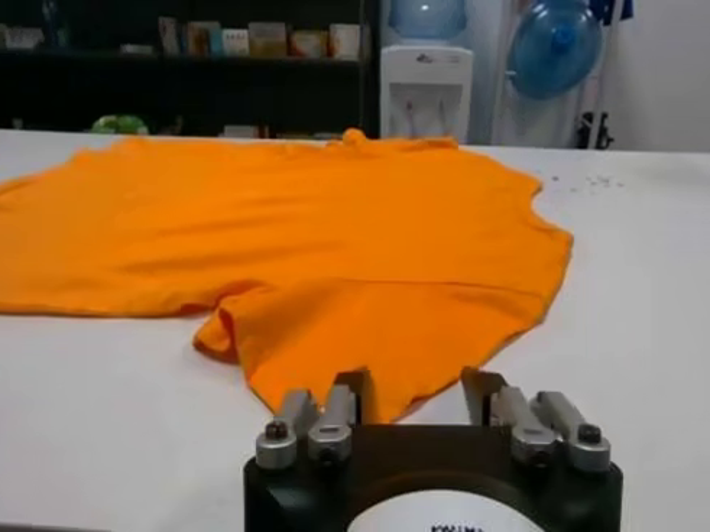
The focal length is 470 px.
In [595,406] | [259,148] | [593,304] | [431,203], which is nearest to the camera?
[595,406]

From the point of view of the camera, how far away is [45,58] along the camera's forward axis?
2080 millimetres

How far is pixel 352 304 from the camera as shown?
0.282 metres

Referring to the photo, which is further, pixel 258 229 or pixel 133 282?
pixel 258 229

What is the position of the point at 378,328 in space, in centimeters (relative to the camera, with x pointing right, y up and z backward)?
(1.3, -3.4, -25.8)

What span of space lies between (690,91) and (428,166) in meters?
1.774

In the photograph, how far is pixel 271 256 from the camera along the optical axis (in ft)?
1.142

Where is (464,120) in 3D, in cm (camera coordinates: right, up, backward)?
(37.4, 49.2, -157.9)

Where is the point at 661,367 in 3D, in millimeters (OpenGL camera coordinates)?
(157, -52, -228)

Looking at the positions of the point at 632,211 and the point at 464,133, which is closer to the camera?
the point at 632,211

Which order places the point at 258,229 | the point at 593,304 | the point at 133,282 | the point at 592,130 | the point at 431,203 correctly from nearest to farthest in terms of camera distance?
the point at 593,304 → the point at 133,282 → the point at 258,229 → the point at 431,203 → the point at 592,130

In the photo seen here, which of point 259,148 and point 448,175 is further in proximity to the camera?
point 259,148

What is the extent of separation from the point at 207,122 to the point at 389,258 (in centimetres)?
197.0

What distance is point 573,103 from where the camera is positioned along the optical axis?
181.7 cm

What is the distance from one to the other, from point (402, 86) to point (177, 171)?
3.808 feet

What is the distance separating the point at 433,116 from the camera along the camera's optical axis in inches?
62.59

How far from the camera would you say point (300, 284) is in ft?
0.938

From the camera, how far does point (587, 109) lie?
5.819ft

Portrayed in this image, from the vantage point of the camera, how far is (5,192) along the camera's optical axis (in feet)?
1.597

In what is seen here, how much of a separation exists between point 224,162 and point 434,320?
405 mm

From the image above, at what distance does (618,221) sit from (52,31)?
213.4 cm

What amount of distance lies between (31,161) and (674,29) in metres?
2.027

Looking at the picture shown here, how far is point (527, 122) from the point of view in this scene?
6.164ft
